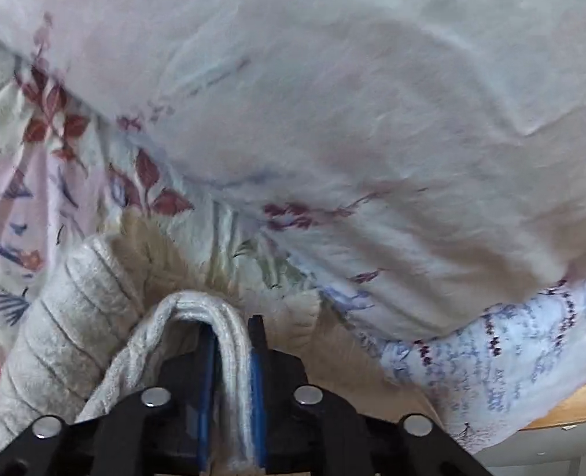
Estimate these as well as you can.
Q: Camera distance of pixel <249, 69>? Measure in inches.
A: Approx. 2.8 in.
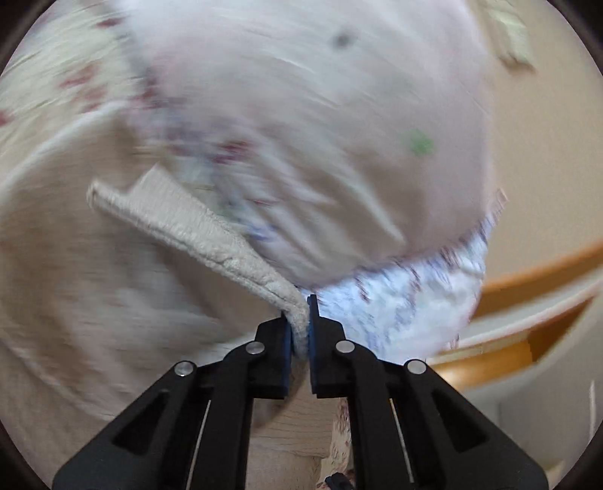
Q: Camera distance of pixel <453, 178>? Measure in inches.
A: Approx. 7.0 in.
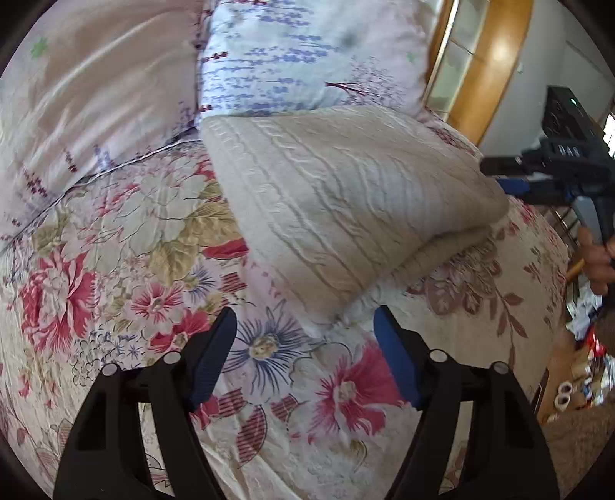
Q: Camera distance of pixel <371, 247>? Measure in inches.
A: Approx. 5.0 in.
